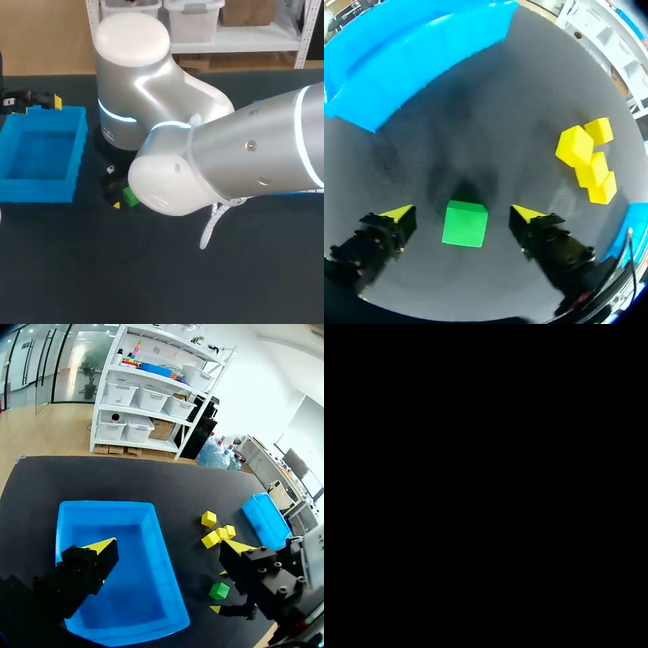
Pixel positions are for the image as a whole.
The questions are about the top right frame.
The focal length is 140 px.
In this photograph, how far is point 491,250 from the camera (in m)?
0.119

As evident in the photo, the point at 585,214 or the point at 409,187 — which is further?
the point at 585,214

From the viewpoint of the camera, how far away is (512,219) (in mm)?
101

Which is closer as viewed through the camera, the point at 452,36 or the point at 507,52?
the point at 452,36

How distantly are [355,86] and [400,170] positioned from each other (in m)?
0.084

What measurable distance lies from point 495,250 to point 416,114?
0.152 metres

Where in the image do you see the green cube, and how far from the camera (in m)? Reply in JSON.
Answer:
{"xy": [464, 225], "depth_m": 0.089}

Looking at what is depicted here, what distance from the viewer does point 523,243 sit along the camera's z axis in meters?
0.082

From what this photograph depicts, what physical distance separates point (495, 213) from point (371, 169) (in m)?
0.128

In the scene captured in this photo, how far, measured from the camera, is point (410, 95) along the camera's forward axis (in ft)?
0.388

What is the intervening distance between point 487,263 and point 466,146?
4.62 inches

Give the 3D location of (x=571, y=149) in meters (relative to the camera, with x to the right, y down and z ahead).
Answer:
(0.079, -0.011, 0.113)

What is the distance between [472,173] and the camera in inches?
4.82

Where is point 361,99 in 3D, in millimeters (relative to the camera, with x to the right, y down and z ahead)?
(-94, -48, 70)

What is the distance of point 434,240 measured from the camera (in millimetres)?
113

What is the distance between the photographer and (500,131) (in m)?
0.129

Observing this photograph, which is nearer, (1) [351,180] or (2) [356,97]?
(2) [356,97]

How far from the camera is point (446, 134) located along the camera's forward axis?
122 millimetres
